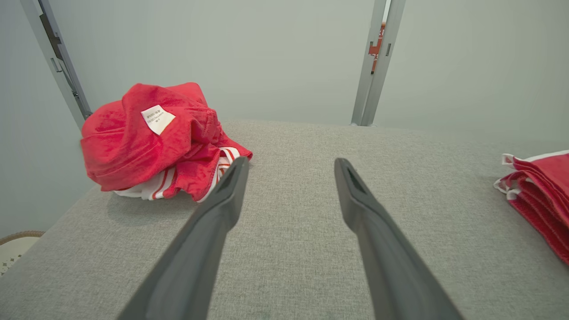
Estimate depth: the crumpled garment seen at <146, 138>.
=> 21.3 cm
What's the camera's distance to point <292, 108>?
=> 74.1 cm
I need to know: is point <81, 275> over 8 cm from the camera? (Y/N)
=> Y
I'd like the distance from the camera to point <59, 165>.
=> 54.0 cm
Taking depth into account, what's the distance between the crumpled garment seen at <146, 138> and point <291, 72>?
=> 54.7 cm
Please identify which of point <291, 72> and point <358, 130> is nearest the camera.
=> Point <358, 130>
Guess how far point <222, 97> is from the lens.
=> 73.3 cm
